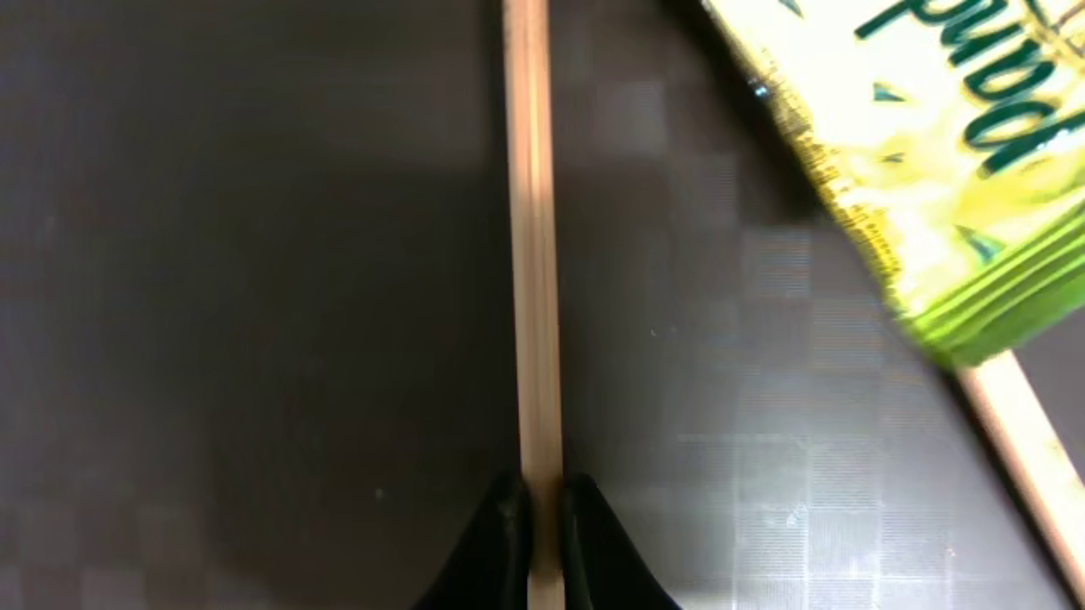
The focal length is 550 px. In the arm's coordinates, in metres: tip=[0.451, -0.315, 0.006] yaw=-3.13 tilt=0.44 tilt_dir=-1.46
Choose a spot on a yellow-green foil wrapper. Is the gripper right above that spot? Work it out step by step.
Yellow-green foil wrapper: pixel (924, 90)
Spot straight below the gripper: (540, 500)
Gap right in the image ≈ 0.052 m
Gap up in the image ≈ 0.063 m
Image right, in the arm's axes = (cos(yaw), sin(yaw)) = (cos(-3.13), sin(-3.13)) = (-1.000, -0.012)
Image up, in the arm's axes = (-sin(yaw), cos(yaw)) = (0.012, -1.000)
Move = gap right × image right + gap up × image up = 0.052 × (-1.000, -0.012) + 0.063 × (0.012, -1.000) = (-0.051, -0.064) m
Goal = tip + move = (0.451, -0.315) + (-0.051, -0.064) = (0.400, -0.379) m
Length of the move = √((-0.051)² + (-0.064)²) = 0.082 m
Lined up (within 0.02 m)? 0.082 ≥ 0.02, so no
